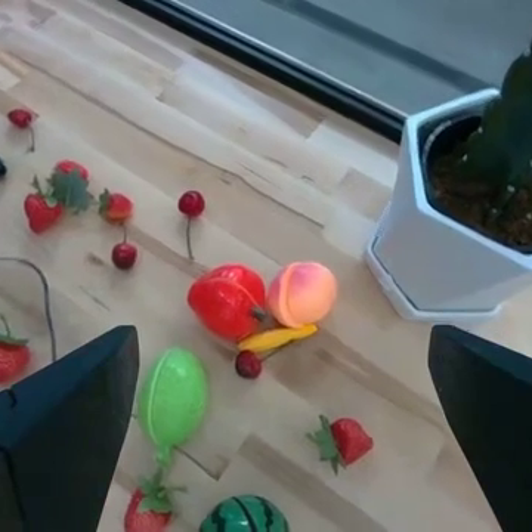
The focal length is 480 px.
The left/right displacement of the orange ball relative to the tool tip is 2.9 cm right.
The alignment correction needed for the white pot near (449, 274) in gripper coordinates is 12.7 cm right and 7.0 cm down.
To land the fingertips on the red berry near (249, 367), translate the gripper 1.3 cm left, 15.6 cm down and 23.1 cm forward.
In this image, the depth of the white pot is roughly 33.4 cm.
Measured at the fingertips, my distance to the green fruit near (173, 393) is 25.5 cm.
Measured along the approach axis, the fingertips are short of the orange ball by 25.3 cm.
